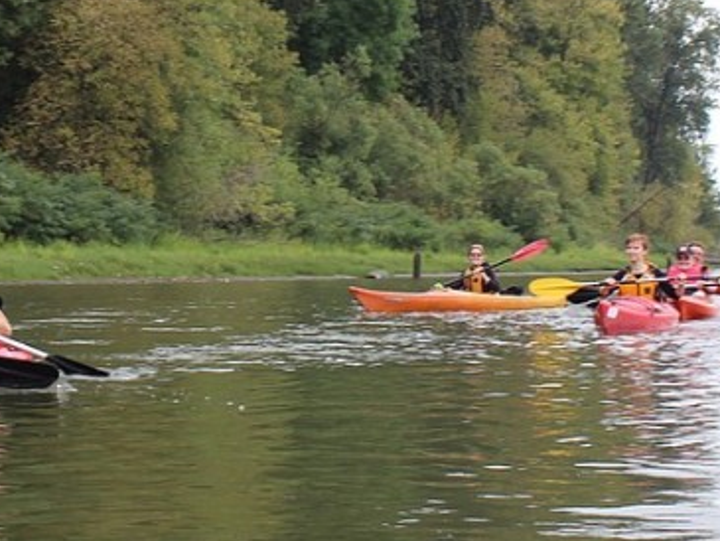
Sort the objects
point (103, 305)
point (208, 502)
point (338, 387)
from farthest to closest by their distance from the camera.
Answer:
1. point (103, 305)
2. point (338, 387)
3. point (208, 502)

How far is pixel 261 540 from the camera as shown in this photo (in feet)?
31.1

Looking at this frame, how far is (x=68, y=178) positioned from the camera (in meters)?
46.1

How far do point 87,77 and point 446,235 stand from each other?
54.3 ft

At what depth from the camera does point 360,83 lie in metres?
66.9

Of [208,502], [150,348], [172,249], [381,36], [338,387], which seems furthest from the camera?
[381,36]

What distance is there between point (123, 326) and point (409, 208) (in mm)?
36078

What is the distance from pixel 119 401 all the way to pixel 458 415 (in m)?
2.41

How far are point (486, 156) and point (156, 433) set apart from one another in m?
59.5

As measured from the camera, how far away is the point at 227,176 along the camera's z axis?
52609 millimetres

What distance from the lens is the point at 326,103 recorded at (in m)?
62.9

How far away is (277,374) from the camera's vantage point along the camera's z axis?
18.7 m

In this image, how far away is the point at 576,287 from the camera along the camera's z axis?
1110 inches

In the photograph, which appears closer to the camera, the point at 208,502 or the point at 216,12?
the point at 208,502

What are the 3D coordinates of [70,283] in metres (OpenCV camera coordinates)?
(-5.21, 0.24, 39.80)

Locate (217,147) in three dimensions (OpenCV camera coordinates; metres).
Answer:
(-3.25, -2.82, 50.83)

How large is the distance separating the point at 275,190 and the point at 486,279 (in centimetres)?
2482

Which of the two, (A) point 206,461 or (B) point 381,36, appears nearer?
(A) point 206,461

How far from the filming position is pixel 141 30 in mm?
47999

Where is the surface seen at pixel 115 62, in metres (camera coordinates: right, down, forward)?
(-5.31, -4.52, 48.00)

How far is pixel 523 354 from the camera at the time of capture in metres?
21.9

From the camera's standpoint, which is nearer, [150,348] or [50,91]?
[150,348]

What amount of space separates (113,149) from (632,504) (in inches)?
1516
